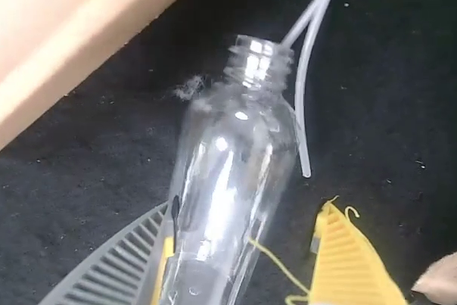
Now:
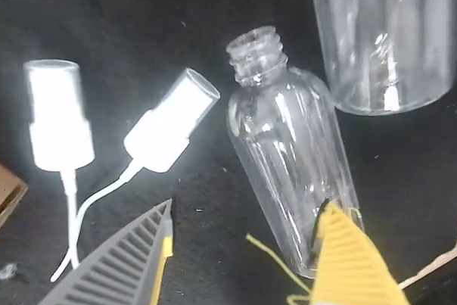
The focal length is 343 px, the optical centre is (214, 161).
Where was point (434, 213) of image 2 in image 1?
out of view
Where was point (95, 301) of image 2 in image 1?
on the gripper
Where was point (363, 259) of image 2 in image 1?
on the gripper
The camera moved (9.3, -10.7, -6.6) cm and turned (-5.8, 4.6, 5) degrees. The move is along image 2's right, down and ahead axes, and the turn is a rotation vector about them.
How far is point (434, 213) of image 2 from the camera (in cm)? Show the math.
In image 1: out of view, so can't triangulate
Depth ≈ 19.1 cm
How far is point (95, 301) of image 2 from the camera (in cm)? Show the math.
In image 1: it moves with the camera, so can't triangulate
Depth ≈ 8.4 cm
